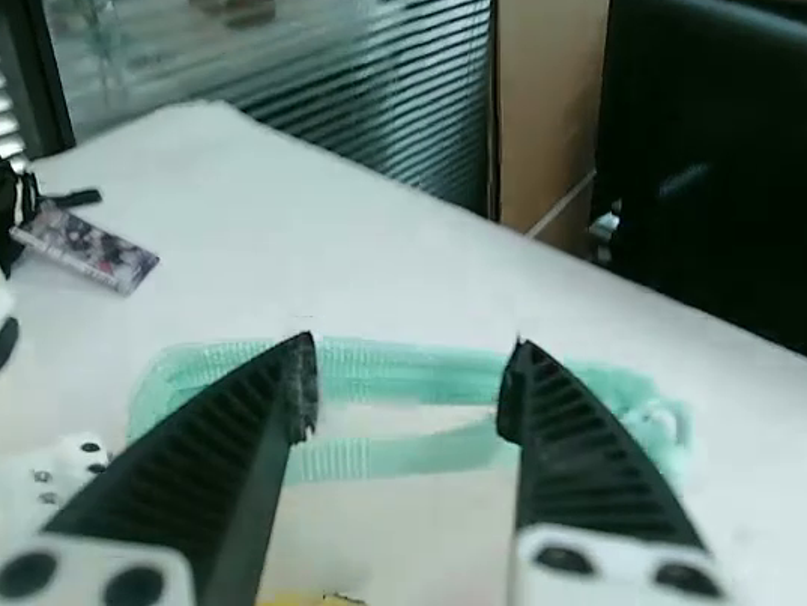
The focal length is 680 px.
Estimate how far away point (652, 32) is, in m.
0.520
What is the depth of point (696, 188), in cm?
59.1
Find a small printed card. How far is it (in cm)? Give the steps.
Pixel: (93, 250)
Edges: (30, 221), (145, 277)
Apparent size = √((145 − 30)² + (277 − 221)²) = 128 px
True size ≈ 9.5 cm
Distance = focal length × true size ÷ apparent size = 680 × 9.5 ÷ 128 = 50.5 cm
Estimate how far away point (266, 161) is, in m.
0.674
